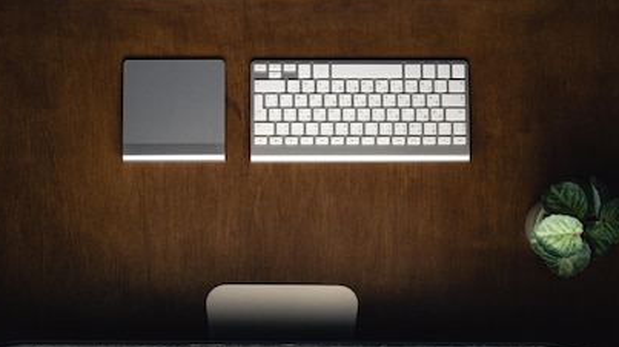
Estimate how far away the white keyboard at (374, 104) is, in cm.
122.5
